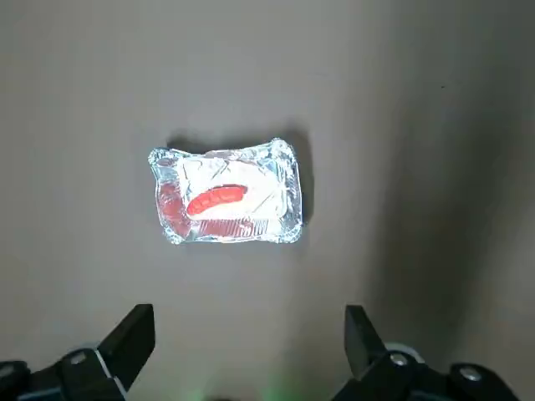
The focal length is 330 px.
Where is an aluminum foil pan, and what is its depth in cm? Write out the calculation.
Position in the image: (288, 226)
Edge pixels: (155, 201), (300, 189)
Span in the image = sqrt((300 - 155)^2 + (201 - 189)^2) = 145 px
Physical span ≈ 22.9 cm
Depth = focal length * physical span / span in the image = 330 * 22.9 / 145 = 52.1 cm
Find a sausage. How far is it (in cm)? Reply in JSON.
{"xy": [217, 199], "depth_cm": 52.3}
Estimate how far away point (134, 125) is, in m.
0.52
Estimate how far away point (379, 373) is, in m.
0.09
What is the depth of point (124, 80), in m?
0.50
